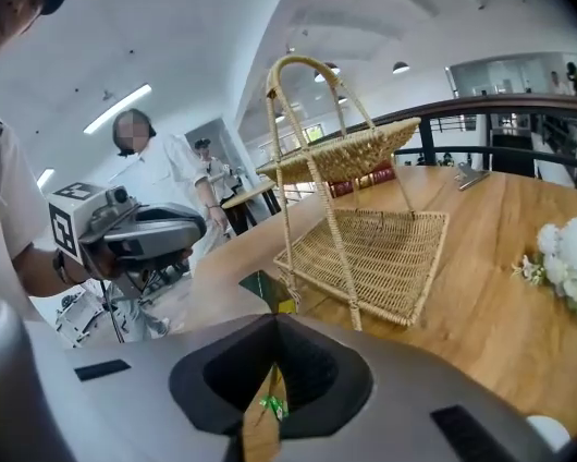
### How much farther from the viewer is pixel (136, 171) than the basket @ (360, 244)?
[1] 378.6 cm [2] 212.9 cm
[2]

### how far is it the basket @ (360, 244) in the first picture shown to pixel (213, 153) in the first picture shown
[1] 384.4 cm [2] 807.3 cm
[1]

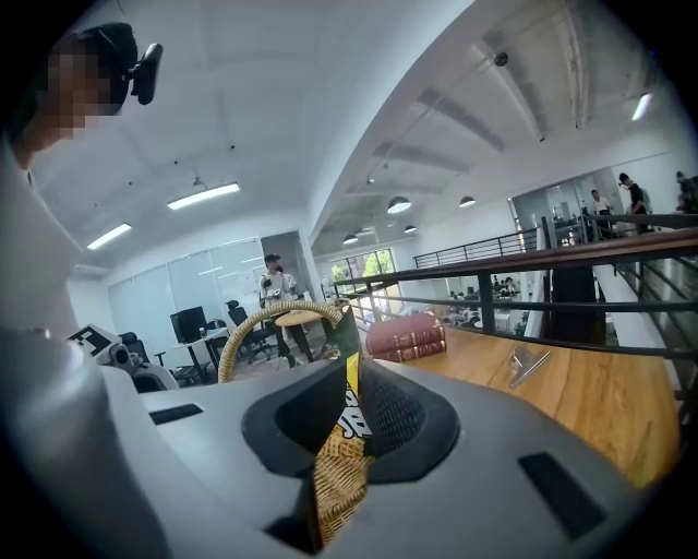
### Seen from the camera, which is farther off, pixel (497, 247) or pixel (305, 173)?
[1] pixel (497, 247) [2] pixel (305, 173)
[1]

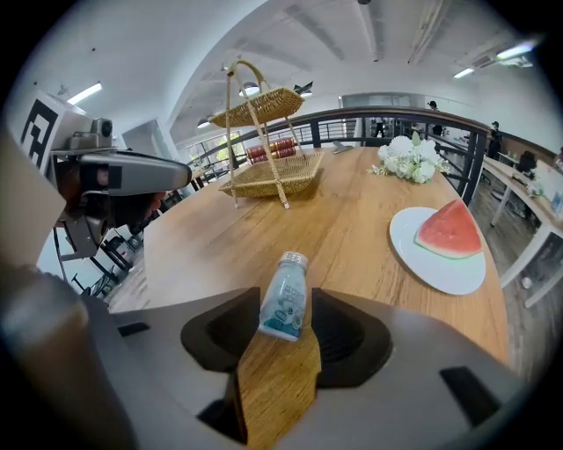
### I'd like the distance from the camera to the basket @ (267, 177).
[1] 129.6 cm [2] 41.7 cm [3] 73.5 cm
[2]

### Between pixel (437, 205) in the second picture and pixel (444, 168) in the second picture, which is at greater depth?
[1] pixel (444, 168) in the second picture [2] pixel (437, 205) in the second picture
[2]

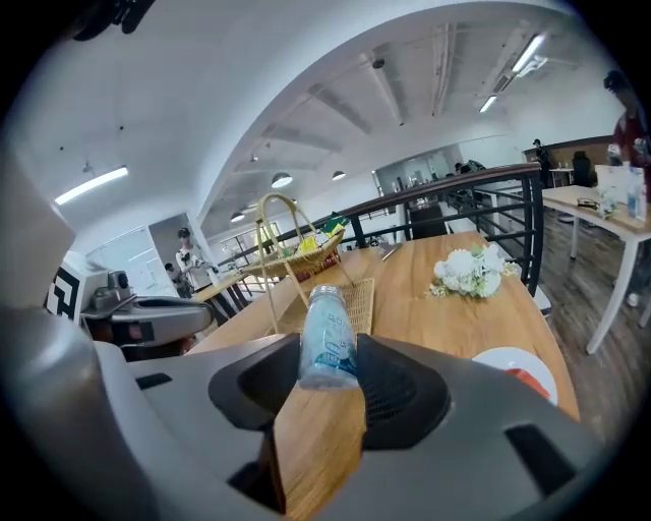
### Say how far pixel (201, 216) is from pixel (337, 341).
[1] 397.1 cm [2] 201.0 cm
[1]

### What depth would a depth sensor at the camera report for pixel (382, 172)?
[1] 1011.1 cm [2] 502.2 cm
[2]

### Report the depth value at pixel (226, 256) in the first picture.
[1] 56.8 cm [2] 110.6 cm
[1]

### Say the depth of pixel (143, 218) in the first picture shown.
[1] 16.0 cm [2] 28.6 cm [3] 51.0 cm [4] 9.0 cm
[1]

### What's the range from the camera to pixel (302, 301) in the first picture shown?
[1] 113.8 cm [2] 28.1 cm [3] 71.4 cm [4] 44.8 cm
[2]

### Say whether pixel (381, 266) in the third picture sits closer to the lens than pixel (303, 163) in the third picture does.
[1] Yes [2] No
[1]

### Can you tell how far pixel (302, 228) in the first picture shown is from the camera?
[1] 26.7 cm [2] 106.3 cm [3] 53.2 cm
[3]

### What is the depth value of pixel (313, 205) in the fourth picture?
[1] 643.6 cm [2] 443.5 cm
[1]

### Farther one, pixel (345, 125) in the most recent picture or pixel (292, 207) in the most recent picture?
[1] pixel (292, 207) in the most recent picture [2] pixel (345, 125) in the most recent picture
[2]

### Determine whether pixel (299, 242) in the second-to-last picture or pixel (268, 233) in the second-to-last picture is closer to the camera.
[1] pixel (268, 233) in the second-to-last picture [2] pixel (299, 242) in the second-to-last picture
[2]

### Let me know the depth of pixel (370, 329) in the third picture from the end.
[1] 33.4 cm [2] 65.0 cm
[2]

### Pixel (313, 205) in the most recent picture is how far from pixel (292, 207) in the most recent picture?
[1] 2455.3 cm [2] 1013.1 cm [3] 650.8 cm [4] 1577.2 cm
[3]

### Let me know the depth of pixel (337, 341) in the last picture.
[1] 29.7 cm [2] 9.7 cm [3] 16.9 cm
[2]

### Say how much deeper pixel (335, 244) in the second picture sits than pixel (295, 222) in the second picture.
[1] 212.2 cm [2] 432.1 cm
[1]

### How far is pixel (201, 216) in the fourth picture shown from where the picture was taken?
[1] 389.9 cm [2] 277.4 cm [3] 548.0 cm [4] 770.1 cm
[2]

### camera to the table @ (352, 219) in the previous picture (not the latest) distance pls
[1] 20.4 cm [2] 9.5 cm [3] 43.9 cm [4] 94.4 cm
[1]

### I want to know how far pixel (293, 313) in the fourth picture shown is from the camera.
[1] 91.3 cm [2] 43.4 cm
[2]

